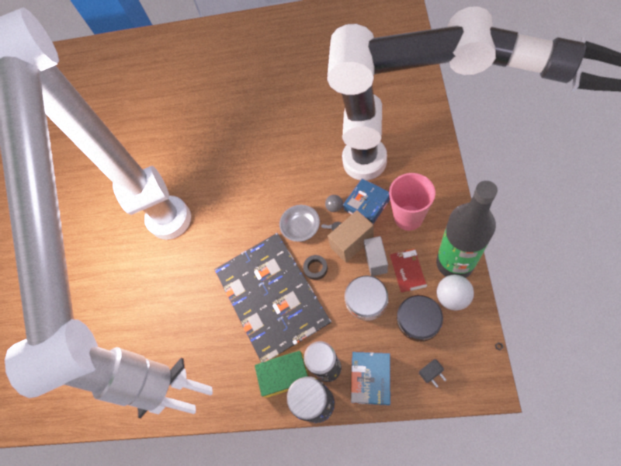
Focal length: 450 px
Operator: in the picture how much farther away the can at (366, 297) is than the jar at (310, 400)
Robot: 6.3 in.
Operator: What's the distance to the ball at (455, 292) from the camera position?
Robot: 32.8 in.
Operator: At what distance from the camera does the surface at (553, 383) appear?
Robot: 54.2 in.
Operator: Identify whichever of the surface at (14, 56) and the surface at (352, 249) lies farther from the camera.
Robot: The surface at (352, 249).
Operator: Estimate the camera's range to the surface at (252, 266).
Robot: 38.3 in.
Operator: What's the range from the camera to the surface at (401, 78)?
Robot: 44.8 in.
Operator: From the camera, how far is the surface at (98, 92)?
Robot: 49.8 in.
